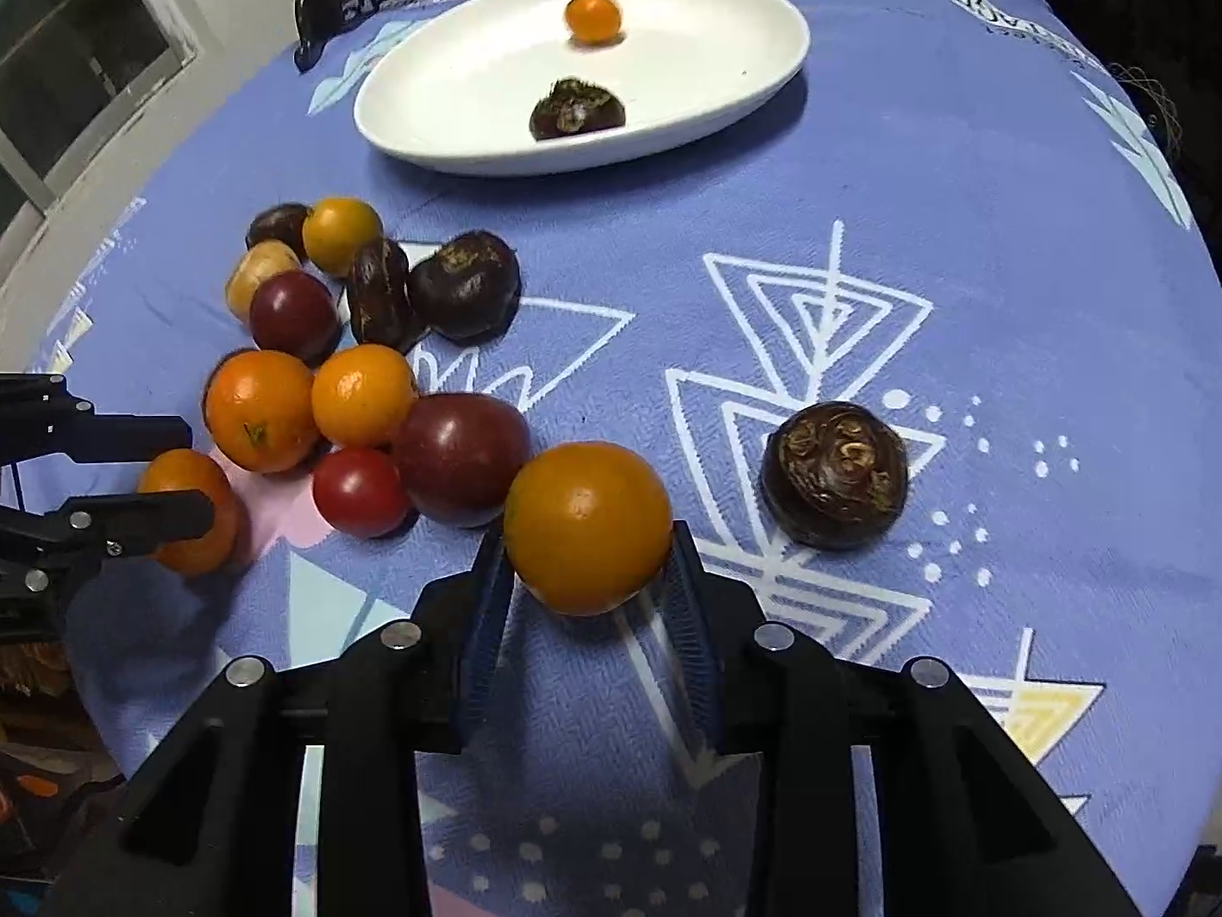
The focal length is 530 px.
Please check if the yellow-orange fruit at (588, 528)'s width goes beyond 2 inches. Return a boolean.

false

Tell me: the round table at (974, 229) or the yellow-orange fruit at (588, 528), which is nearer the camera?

the yellow-orange fruit

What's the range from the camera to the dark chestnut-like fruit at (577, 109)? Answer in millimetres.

196 millimetres

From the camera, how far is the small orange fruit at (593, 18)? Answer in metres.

0.257 metres

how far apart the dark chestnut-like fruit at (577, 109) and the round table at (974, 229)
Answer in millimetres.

173 millimetres

